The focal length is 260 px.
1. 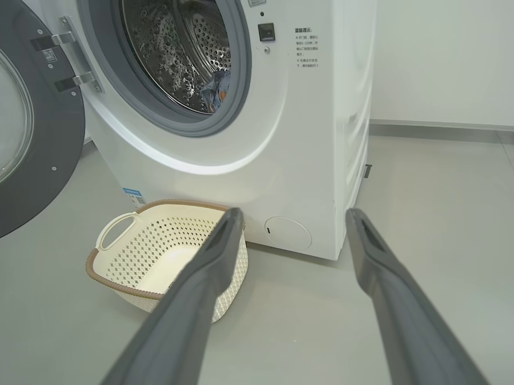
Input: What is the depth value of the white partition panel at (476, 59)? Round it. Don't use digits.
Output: seventy-four centimetres
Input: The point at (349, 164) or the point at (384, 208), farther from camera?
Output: the point at (384, 208)
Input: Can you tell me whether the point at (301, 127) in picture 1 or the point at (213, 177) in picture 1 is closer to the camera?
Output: the point at (301, 127) in picture 1
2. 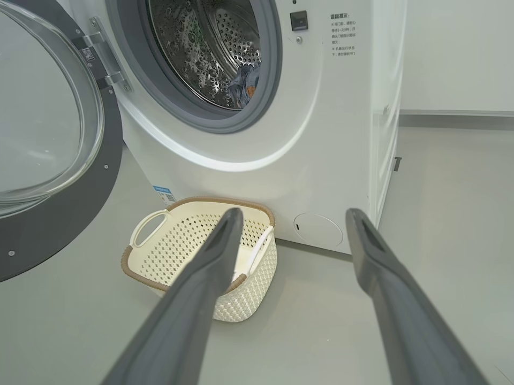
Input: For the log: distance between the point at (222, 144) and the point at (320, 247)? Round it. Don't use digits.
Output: thirty-one centimetres
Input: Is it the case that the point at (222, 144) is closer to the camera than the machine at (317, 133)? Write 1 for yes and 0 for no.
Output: 0
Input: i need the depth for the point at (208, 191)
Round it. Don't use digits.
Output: sixty-four centimetres
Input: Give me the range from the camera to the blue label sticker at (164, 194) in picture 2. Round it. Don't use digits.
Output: seventy-five centimetres
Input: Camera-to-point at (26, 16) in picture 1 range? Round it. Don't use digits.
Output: forty-seven centimetres
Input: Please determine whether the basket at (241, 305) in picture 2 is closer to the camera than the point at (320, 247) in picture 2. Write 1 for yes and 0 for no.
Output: 1
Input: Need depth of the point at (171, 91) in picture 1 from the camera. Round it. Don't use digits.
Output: fifty-nine centimetres
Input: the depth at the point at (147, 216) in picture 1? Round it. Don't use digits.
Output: sixty-six centimetres
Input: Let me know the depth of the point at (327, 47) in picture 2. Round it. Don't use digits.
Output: thirty-four centimetres
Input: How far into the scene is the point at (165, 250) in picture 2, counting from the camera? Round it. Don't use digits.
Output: sixty-four centimetres
